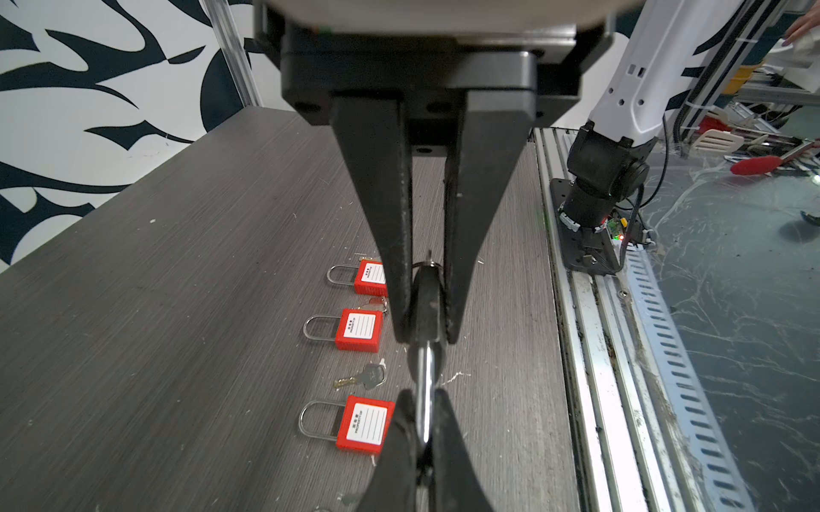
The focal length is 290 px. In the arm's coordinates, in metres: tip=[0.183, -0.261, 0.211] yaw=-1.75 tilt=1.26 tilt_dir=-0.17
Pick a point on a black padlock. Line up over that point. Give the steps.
Black padlock: at (428, 301)
Where the gripper would land: (418, 410)
Error right in the image ≈ 0.004 m
Error up in the image ≈ 0.024 m
Image right, in the arm's axes = (cos(yaw), sin(yaw)) = (cos(-1.75), sin(-1.75)) = (-0.178, -0.984)
Image up, in the arm's axes = (-sin(yaw), cos(yaw)) = (0.984, -0.178)
Move = error right × image right + error up × image up = 0.004 × (-0.178, -0.984) + 0.024 × (0.984, -0.178) = (0.023, -0.008) m
Goal = tip + move = (0.183, -0.261) + (0.023, -0.008) = (0.206, -0.269) m
Length of the move = √(0.023² + (-0.008)²) = 0.024 m
Lined up before the move (within 0.02 m)? 0.024 ≥ 0.02, so no
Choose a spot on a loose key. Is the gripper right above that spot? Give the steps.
Loose key: at (366, 376)
Where the gripper would land: (418, 410)
Error right in the image ≈ -0.055 m
Error up in the image ≈ 0.091 m
Image right, in the arm's axes = (cos(yaw), sin(yaw)) = (cos(-1.75), sin(-1.75)) = (-0.178, -0.984)
Image up, in the arm's axes = (-sin(yaw), cos(yaw)) = (0.984, -0.178)
Move = error right × image right + error up × image up = -0.055 × (-0.178, -0.984) + 0.091 × (0.984, -0.178) = (0.099, 0.038) m
Goal = tip + move = (0.183, -0.261) + (0.099, 0.038) = (0.282, -0.223) m
Length of the move = √(0.099² + 0.038²) = 0.106 m
Lined up (within 0.02 m)? 0.106 ≥ 0.02, so no
